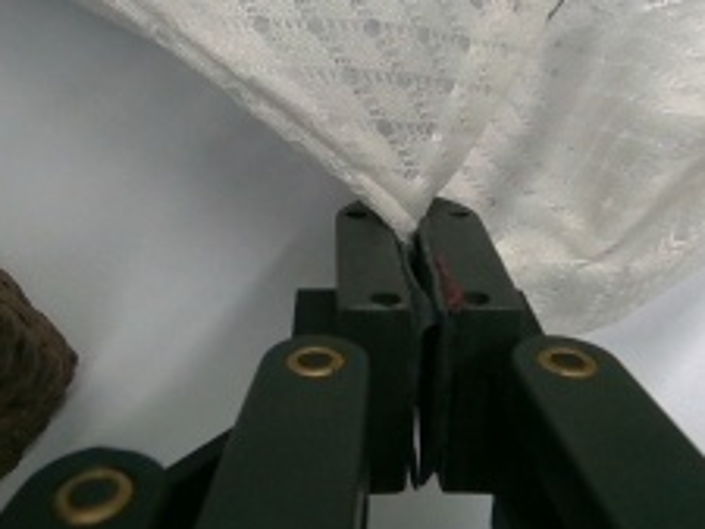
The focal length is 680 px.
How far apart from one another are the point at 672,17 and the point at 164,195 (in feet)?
0.314

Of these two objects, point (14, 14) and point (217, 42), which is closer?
point (217, 42)

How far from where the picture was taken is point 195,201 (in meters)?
0.117

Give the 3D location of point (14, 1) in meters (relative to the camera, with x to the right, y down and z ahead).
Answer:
(-0.065, -0.051, 0.126)

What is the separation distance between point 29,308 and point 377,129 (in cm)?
5.8

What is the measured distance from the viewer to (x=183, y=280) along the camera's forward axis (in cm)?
11.3

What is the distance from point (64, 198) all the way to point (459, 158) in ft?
0.221

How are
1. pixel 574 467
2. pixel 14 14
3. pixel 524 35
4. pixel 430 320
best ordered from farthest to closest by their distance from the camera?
pixel 14 14
pixel 524 35
pixel 430 320
pixel 574 467

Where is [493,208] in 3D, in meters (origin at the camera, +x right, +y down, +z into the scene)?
(0.021, -0.009, 0.104)

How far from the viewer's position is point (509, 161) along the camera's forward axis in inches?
4.23

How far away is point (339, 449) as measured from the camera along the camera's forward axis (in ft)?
0.188

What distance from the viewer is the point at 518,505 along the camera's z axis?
0.072 metres

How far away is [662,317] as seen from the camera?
0.117 metres

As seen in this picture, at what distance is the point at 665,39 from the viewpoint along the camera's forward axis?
0.382ft

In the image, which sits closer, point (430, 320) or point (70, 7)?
point (430, 320)

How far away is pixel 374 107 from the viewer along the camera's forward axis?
0.095 metres

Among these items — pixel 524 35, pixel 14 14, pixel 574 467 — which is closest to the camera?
pixel 574 467

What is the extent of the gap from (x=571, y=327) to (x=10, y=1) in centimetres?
11.7

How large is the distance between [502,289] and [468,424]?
1.5cm

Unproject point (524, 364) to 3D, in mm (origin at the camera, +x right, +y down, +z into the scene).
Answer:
(17, 10, 69)

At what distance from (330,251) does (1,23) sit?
77 millimetres

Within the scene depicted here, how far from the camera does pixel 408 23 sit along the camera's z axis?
95 mm

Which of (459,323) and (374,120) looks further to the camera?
(374,120)
